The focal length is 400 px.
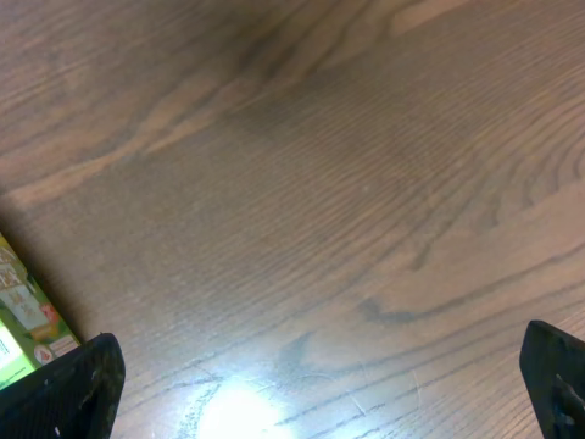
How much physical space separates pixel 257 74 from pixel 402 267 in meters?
0.193

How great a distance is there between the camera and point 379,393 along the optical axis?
308mm

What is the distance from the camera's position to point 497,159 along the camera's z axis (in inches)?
12.67

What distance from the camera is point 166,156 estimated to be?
1.017 ft

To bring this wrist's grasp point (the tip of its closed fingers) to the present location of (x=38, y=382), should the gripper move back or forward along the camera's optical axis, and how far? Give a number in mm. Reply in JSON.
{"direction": "back", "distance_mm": 22}

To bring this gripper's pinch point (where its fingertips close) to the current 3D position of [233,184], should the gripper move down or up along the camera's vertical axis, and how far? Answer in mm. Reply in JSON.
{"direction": "up", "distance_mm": 61}

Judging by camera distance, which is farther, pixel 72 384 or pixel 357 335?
pixel 357 335

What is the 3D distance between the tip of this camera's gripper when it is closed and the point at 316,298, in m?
0.217

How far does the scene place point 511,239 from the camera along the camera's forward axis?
31.9 cm

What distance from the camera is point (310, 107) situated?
1.040 feet

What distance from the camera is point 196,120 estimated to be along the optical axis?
1.026ft

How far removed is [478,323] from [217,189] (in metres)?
0.236

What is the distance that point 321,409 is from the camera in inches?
12.02

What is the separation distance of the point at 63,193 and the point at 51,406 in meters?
0.269

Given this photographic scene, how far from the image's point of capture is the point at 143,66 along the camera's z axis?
1.027ft

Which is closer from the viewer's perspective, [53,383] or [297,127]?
[53,383]

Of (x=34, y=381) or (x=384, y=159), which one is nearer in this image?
(x=34, y=381)

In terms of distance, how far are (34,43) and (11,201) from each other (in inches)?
4.83

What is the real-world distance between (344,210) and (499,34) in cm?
20.4

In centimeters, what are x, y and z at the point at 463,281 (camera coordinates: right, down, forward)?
(14.0, 5.0, 31.5)

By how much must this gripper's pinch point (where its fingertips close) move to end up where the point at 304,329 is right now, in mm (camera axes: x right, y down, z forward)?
(5, 51, 213)

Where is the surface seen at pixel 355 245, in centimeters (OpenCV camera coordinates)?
(5.0, 2.1, 31.3)

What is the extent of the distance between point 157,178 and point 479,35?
0.958 feet

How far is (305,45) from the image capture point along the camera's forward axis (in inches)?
12.59

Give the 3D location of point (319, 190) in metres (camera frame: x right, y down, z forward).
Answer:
(0.022, -0.023, 0.314)
